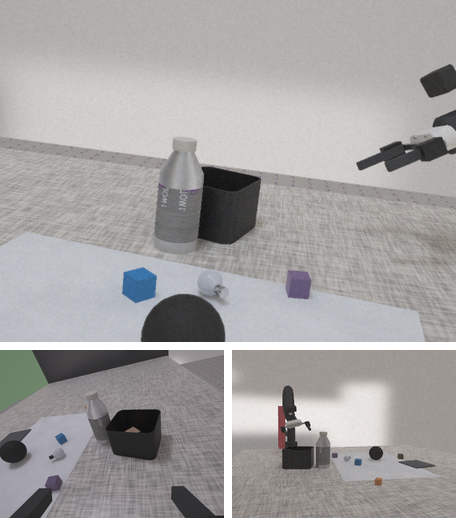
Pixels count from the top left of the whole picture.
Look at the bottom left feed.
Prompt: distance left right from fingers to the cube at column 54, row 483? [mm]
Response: 119mm left

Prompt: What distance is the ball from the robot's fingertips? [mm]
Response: About 371mm

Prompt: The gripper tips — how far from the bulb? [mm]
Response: About 280mm

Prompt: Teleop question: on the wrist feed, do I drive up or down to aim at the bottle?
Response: Up

